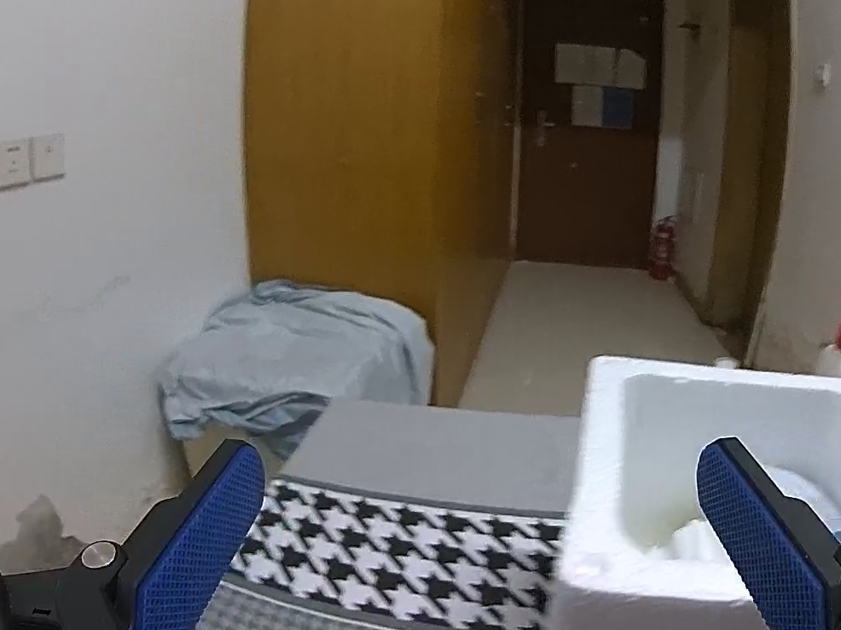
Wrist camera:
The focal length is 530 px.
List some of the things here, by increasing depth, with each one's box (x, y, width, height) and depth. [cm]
white wall socket: [30, 133, 35, 49]; 70.0 cm
grey cloth: [160, 280, 273, 176]; 112.6 cm
white paper sheet: [613, 49, 34, 41]; 346.0 cm
white paper sheet: [554, 43, 64, 43]; 350.5 cm
white paper sheet: [571, 84, 32, 43]; 357.5 cm
red fire extinguisher: [648, 216, 28, 64]; 361.3 cm

